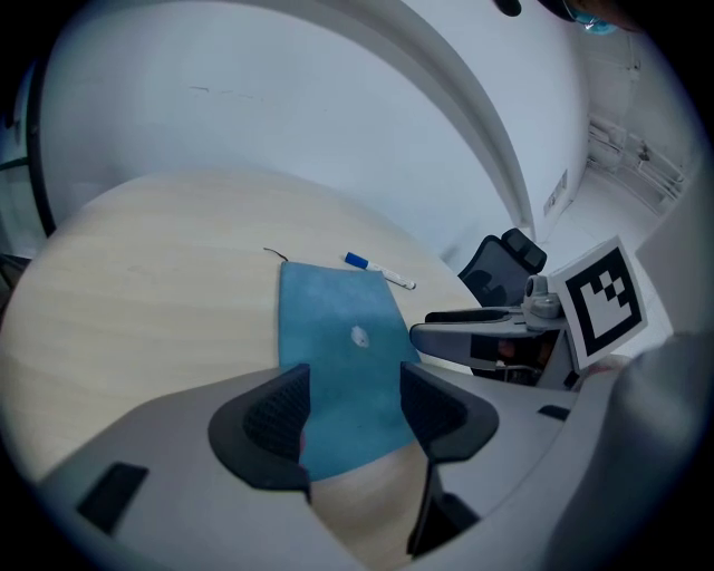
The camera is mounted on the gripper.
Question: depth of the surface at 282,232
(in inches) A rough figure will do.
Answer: 11 in or so.

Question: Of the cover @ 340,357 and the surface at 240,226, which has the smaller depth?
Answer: The cover @ 340,357 is in front.

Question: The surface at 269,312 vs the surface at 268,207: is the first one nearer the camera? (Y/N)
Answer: Y

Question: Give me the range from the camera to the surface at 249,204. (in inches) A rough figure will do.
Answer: Around 11 in.

